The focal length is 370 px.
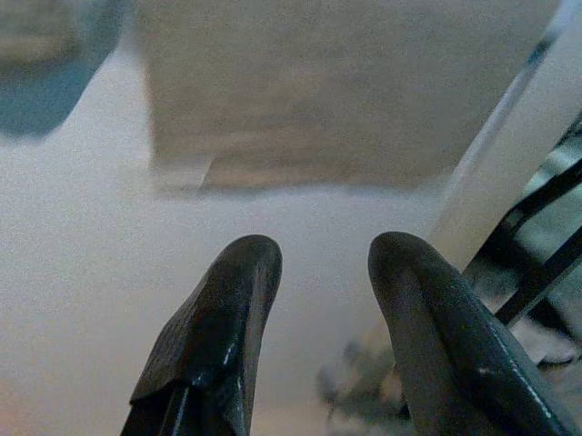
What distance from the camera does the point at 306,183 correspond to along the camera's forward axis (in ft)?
1.23

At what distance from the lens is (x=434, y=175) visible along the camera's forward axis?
418 millimetres

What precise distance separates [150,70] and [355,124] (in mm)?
173

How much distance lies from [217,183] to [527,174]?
15.04 inches

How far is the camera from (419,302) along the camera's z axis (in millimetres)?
71

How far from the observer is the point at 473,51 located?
1.011 feet

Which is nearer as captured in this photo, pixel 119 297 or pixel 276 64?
pixel 276 64

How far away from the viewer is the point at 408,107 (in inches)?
13.12

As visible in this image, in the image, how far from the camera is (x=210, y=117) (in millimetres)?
291

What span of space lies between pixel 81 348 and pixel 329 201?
0.38 m

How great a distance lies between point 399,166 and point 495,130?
0.11 m

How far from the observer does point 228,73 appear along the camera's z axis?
0.27m

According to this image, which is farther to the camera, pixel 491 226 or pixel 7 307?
pixel 491 226

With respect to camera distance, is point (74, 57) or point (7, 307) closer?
point (74, 57)

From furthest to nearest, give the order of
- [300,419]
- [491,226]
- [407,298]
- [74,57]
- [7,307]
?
[300,419] → [491,226] → [7,307] → [74,57] → [407,298]

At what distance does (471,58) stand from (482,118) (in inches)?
3.11

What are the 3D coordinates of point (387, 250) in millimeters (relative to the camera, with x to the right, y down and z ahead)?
(23, 8, 93)

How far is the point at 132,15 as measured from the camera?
0.747 feet

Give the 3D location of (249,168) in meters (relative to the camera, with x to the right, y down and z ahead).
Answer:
(-0.041, -0.045, 0.340)

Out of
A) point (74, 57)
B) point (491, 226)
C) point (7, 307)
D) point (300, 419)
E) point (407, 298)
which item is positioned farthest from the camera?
point (300, 419)

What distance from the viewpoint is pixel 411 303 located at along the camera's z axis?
7.6cm

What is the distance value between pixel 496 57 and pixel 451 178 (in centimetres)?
14.4

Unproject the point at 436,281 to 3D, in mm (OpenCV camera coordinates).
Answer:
(28, 12, 73)
